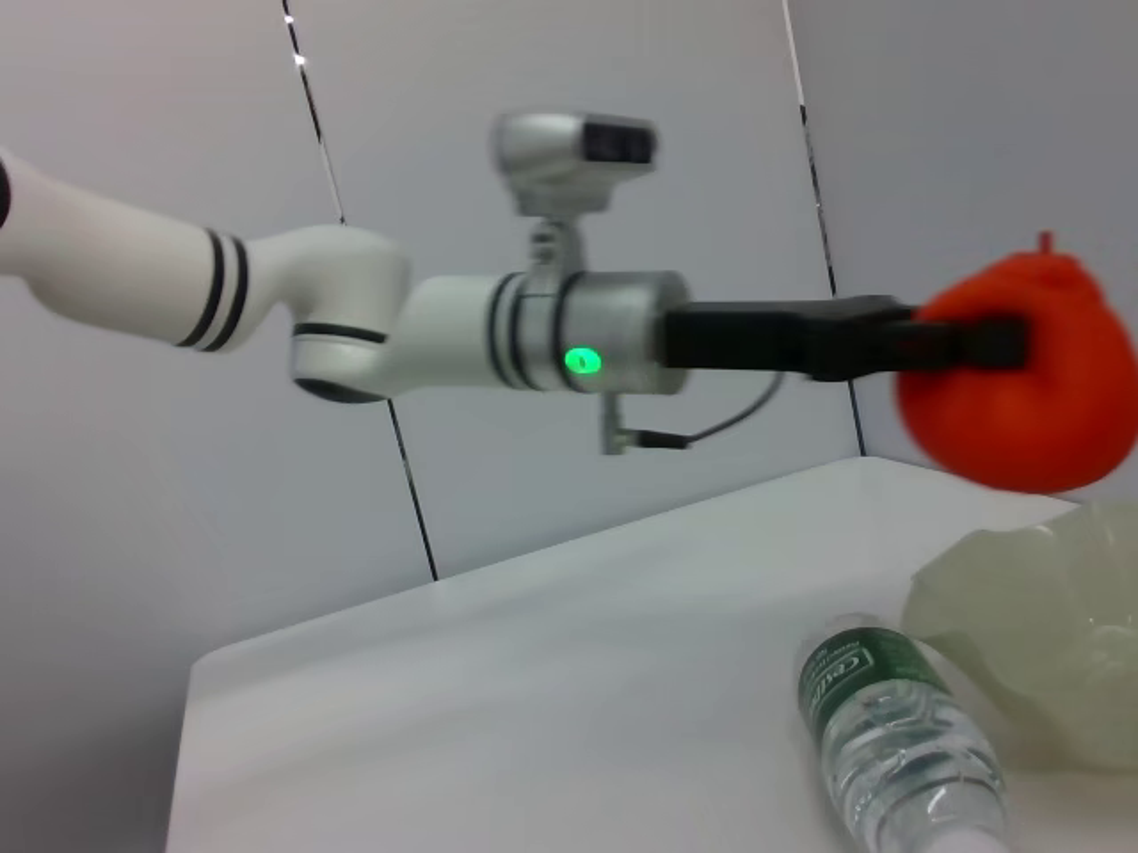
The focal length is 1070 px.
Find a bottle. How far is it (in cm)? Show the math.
Pixel: (911, 772)
Edges: (821, 767), (970, 719)
Size in the image = √((970 - 821)² + (767 - 719)²) = 157 px
True size ≈ 5.8 cm
Depth = focal length · true size / size in the image = 1070 · 5.8 / 157 = 39.5 cm
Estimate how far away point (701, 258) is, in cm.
95.4
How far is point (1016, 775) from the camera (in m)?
0.451
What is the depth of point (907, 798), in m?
0.364
